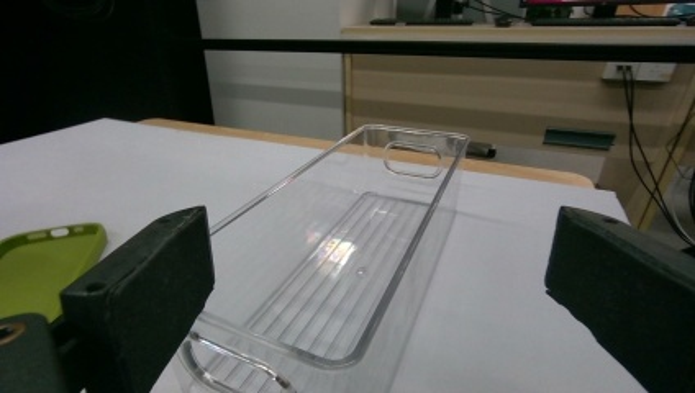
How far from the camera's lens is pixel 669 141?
3.804ft

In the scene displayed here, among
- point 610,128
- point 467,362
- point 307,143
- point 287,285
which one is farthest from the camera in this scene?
point 610,128

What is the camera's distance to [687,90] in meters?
1.084

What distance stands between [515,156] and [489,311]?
1320 millimetres

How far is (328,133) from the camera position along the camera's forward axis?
5.499 ft

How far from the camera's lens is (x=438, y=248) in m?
0.257

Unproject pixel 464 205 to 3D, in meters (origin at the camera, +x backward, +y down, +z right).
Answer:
(-0.353, 0.008, 0.118)

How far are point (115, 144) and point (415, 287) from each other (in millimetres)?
529

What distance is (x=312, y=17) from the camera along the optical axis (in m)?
1.437

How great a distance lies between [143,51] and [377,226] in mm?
1551

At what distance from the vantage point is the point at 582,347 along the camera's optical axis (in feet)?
0.656

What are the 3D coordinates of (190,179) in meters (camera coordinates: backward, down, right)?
(-0.417, -0.021, -0.182)

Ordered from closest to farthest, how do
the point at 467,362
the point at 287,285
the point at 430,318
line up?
the point at 467,362 → the point at 430,318 → the point at 287,285

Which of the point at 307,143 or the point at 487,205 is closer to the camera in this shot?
the point at 487,205

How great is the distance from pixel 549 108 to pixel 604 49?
1.318 ft

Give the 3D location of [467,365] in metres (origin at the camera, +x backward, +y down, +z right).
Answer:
(-0.190, 0.091, 0.066)

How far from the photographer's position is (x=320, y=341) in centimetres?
20.6

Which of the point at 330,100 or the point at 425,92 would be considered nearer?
the point at 425,92

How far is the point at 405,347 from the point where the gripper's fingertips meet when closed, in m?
0.120

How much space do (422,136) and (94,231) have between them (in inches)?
11.70

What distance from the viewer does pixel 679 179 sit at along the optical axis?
1.205 meters

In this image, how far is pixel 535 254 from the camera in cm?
27.9

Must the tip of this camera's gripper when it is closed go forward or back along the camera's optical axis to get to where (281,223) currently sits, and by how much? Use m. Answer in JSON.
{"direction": "forward", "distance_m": 0.123}

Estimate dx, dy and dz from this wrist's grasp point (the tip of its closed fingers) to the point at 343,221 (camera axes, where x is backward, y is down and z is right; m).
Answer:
(-0.213, 0.014, -0.011)

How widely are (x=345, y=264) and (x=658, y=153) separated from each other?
1.409m

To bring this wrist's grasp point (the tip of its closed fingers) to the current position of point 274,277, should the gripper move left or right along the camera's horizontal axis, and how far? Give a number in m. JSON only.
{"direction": "left", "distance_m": 0.057}

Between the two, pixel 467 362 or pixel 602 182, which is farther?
pixel 602 182
